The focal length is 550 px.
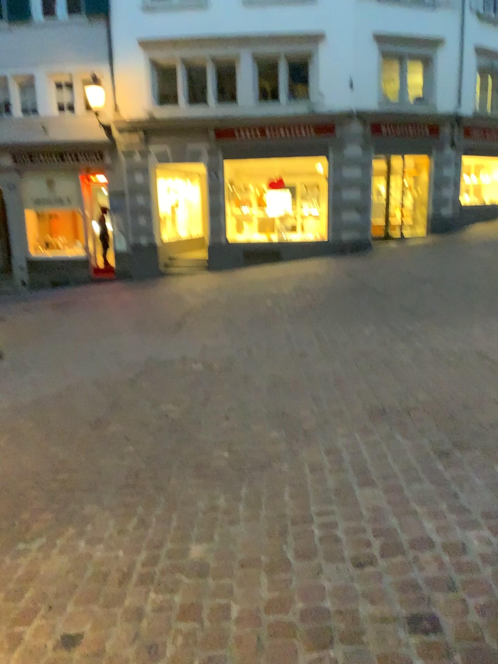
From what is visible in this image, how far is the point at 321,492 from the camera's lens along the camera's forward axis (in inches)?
99.6

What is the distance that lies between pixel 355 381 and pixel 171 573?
2301 mm

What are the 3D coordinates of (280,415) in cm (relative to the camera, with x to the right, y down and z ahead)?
(21, 59, 362)

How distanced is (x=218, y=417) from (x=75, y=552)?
1.53m

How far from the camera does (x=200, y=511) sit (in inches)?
101

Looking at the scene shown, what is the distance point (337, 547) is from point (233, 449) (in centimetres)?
117

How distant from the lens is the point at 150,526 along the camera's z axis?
2479mm

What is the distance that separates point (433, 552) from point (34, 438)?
2872mm

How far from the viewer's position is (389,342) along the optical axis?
16.3 feet

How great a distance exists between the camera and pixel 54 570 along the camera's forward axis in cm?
225

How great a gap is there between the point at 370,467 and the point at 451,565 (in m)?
0.83

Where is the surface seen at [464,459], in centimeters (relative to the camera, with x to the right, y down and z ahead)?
(104, 65, 264)

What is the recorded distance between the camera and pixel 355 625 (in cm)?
171

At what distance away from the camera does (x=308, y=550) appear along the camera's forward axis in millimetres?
2121

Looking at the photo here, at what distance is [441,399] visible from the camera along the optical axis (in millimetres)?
3467

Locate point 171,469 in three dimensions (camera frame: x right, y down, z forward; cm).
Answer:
(-42, 80, 304)

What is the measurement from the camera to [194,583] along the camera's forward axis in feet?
6.67
